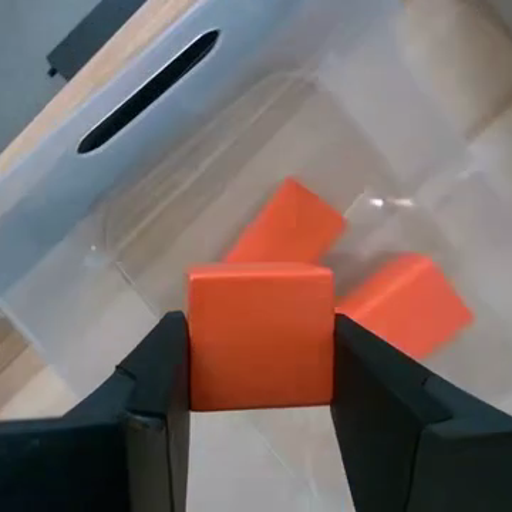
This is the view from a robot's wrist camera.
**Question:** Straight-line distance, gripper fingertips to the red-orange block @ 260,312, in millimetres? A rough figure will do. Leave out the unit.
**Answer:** 19

